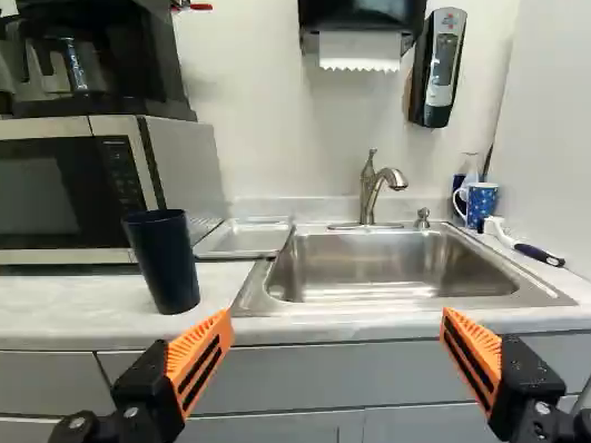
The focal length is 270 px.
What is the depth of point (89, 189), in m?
0.52
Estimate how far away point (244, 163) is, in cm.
91.6
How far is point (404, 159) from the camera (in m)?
0.94
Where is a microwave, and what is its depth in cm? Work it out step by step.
Pixel: (55, 183)
Edge pixels: (96, 116), (97, 263)
Size in the image = sqrt((97 - 96)^2 + (263 - 116)^2) = 147 px
Actual size: about 30.1 cm
Distance = focal length * actual size / size in the image = 270 * 30.1 / 147 = 55.3 cm
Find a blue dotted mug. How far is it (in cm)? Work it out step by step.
Pixel: (481, 192)
Edge pixels: (475, 183), (475, 228)
Size in the image = 228 - 183 = 45 px
Actual size: about 14.5 cm
Distance = focal length * actual size / size in the image = 270 * 14.5 / 45 = 87.0 cm
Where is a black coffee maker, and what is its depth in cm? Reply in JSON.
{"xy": [95, 39], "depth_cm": 54.3}
